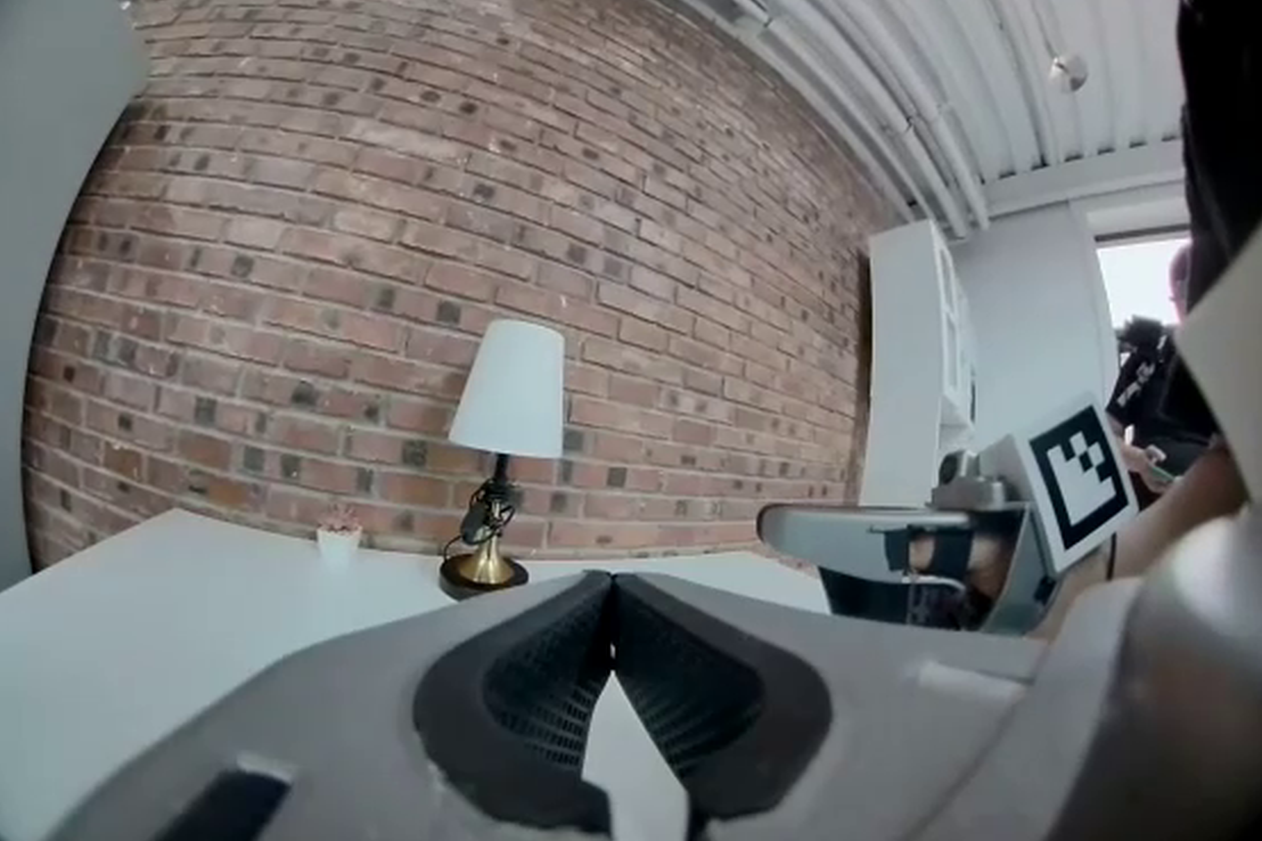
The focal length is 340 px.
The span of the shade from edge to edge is 4.8 inches.
